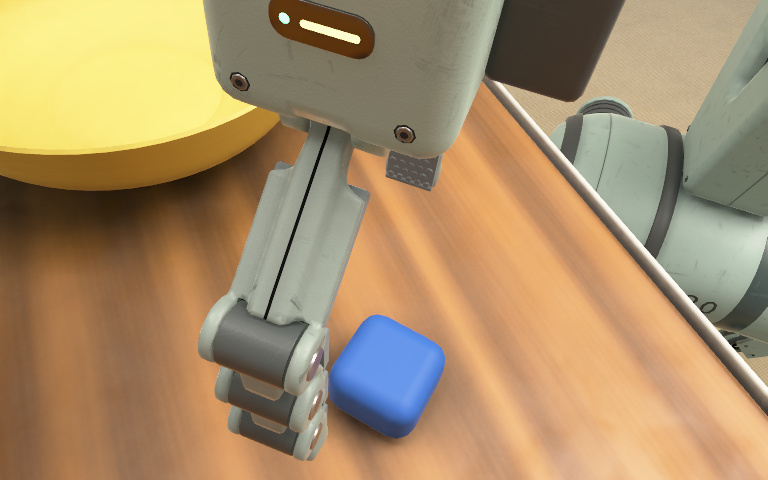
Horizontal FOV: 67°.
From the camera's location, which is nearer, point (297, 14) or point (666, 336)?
point (297, 14)

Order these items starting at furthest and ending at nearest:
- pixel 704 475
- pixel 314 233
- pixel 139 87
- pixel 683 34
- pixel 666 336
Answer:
pixel 683 34 > pixel 139 87 > pixel 666 336 > pixel 704 475 > pixel 314 233

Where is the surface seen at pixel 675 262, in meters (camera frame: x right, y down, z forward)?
(0.343, 0.027, 0.683)

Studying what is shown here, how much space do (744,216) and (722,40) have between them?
1.686m

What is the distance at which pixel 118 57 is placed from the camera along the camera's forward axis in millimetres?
421

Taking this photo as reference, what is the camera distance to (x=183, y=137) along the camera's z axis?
282 millimetres

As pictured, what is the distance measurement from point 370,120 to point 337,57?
0.013m

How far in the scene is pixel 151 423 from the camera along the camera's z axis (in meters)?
0.271

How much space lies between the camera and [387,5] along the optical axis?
0.294 feet

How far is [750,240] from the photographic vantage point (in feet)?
2.194

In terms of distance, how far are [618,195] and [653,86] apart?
4.363ft

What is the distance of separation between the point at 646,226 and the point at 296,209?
0.652 m

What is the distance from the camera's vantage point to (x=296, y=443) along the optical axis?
6.15 inches

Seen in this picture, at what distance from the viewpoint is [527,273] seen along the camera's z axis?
34.5cm

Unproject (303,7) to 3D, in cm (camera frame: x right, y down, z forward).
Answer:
(-1.3, -3.8, 9.4)

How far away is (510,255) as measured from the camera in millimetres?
352

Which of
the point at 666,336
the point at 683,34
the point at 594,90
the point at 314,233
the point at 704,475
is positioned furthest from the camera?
the point at 683,34

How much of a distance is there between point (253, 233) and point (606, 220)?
30.7cm

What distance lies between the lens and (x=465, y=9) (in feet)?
0.286

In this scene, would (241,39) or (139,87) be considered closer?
(241,39)

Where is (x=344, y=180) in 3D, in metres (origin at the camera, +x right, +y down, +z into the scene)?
(-0.008, -0.013, 0.123)

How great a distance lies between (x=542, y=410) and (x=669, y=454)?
0.064m

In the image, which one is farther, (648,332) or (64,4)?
(64,4)
